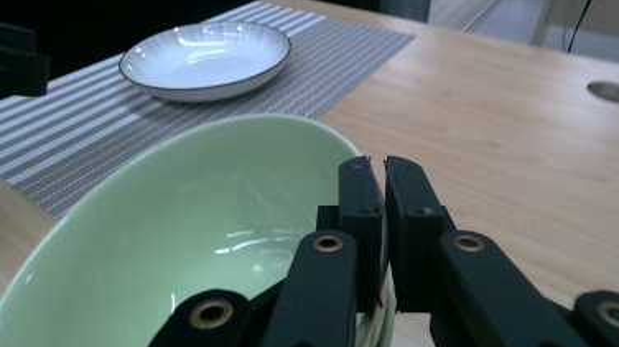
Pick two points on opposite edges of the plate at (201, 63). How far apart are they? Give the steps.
True span ≈ 17.2 cm
Edge pixels: (119, 68), (286, 56)
Span in the image = √((286 − 119)² + (68 − 56)²) = 167 px
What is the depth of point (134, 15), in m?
0.94
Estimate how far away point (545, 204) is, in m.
0.27
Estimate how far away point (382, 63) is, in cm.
43.9
